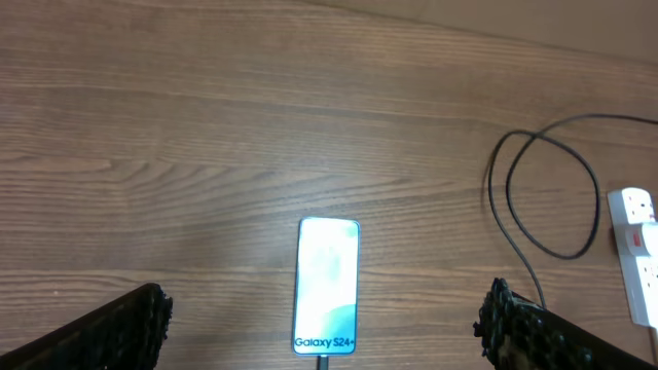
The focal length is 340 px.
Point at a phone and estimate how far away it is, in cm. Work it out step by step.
Location: (330, 235)
Edges: (296, 285), (357, 287)
Apparent size = √((357 − 296)² + (287 − 285)²) = 61 px
Physical size ≈ 7.4 cm
Distance = focal length × physical size ÷ apparent size = 340 × 7.4 ÷ 61 = 41.2 cm
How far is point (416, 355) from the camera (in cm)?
42.0
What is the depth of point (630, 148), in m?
0.577
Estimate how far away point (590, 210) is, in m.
0.530
